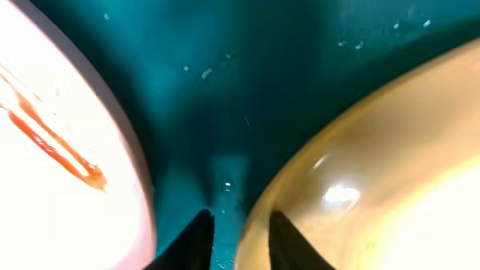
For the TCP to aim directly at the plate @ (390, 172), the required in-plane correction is 5.0 cm right and 2.6 cm up.
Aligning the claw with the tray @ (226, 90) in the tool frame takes 0.4 cm left and 5.1 cm up.
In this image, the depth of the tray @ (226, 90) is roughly 7.9 cm.
